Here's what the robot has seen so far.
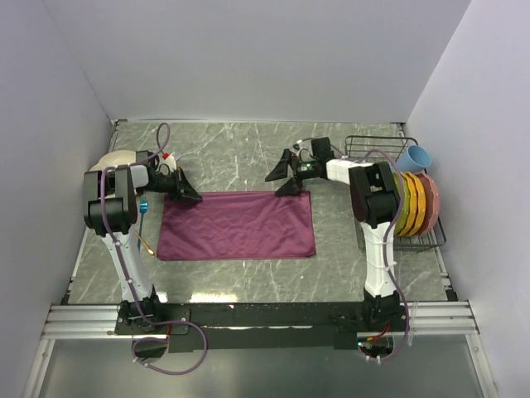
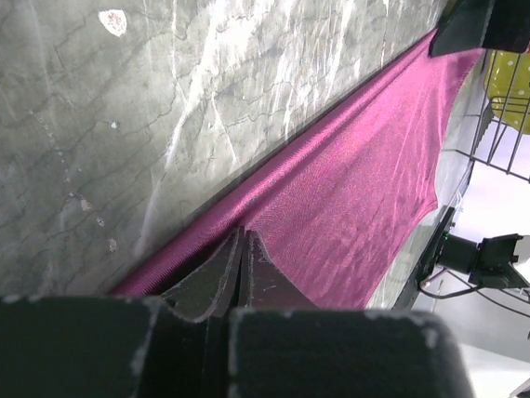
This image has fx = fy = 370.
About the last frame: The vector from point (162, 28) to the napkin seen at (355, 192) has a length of 18.3 centimetres.
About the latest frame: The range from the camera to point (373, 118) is 23.8 centimetres.
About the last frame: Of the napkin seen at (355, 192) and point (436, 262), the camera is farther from point (436, 262).
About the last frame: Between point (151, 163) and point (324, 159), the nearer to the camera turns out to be point (151, 163).
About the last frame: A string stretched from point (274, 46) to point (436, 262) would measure 64.0 centimetres.
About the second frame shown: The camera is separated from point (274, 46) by 13.8 centimetres.
